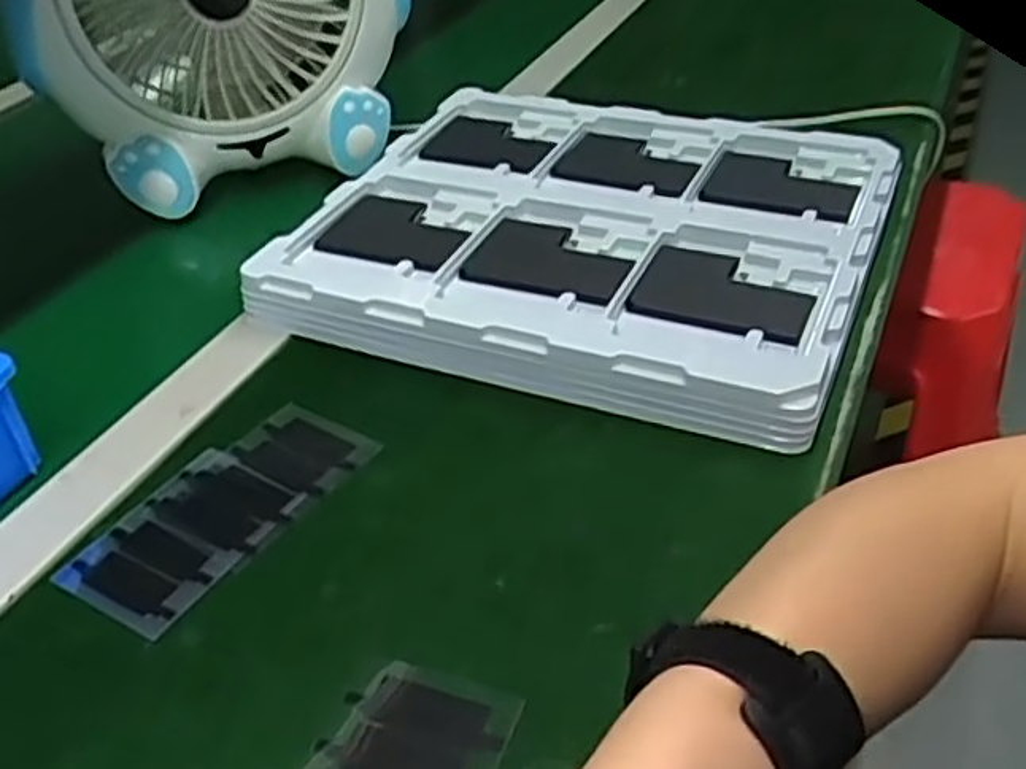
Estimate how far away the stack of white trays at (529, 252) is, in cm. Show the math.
Endpoints: (244, 264), (827, 400)
Real size: about 37.0 cm
Apparent size = sqrt((827 - 244)^2 + (400 - 264)^2) = 599 px
Focal length: about 960 px
Distance = focal length * real size / apparent size = 960 * 37.0 / 599 = 59.3 cm
